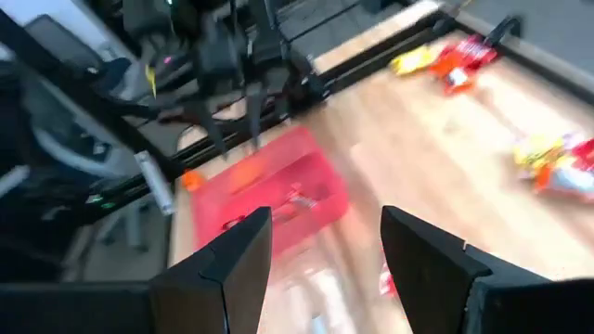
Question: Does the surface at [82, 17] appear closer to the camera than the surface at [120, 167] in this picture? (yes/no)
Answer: No

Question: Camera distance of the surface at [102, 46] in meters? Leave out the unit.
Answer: 3.00

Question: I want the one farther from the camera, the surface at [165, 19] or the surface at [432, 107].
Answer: surface at [432, 107]

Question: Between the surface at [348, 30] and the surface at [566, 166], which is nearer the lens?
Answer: surface at [566, 166]

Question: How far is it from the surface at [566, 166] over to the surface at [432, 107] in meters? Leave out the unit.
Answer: 0.22

